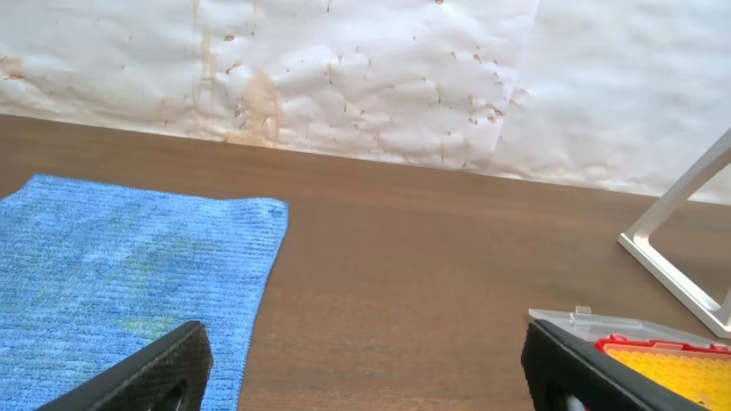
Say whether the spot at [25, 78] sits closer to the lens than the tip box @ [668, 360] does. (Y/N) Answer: N
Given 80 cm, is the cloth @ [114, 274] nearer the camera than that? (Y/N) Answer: Y
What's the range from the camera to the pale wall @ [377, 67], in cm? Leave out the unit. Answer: 55.6
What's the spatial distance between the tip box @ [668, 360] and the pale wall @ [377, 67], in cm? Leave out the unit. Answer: 47.4
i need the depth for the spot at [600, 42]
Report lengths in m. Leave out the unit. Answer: 0.551
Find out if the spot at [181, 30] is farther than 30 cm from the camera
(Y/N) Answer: Y
